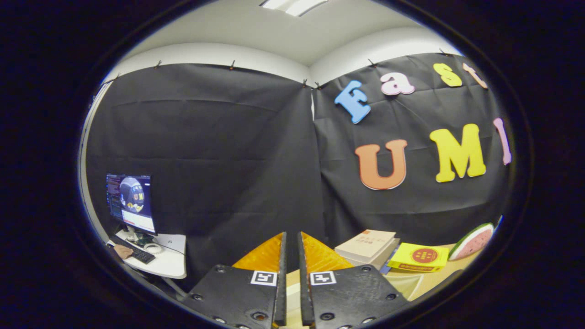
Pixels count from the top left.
Who's closer to the camera, the point at (334, 194) or the point at (368, 166)?
the point at (368, 166)
Less than 70 cm between the lens and the point at (335, 168)?
no
How far back from the lens is the point at (373, 96)? No need to be exact.
roughly 81 cm
